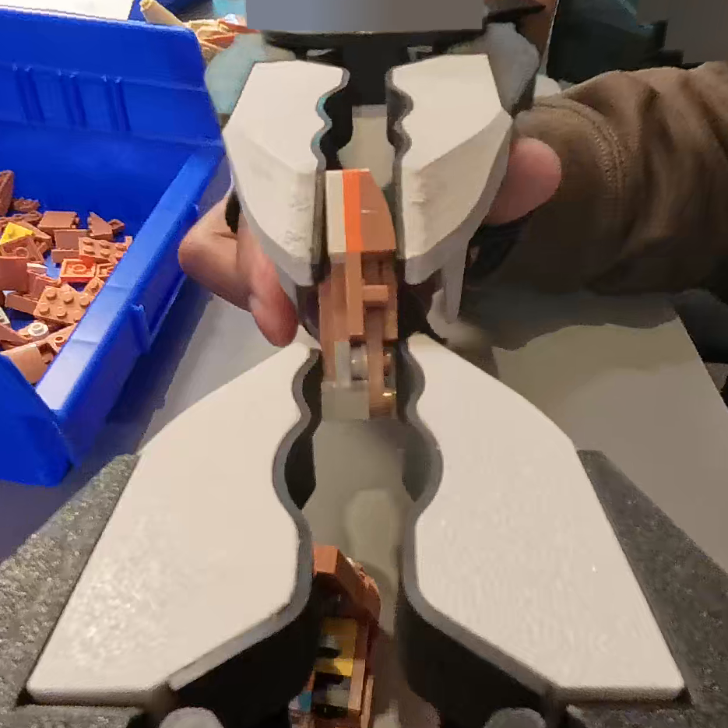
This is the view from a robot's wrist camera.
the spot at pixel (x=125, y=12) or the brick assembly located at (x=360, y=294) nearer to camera the brick assembly located at (x=360, y=294)
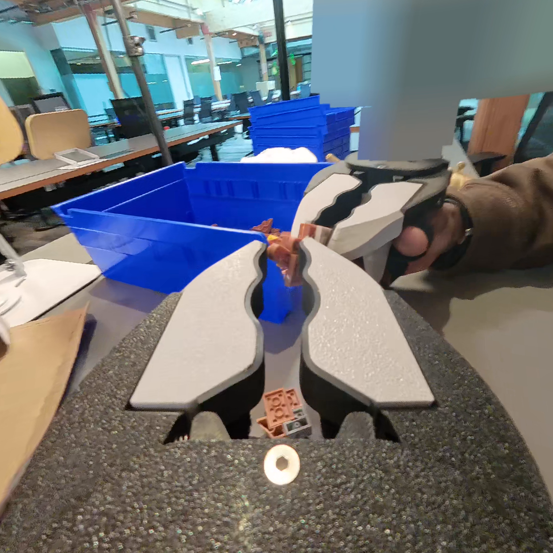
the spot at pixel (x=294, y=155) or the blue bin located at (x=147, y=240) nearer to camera the blue bin located at (x=147, y=240)
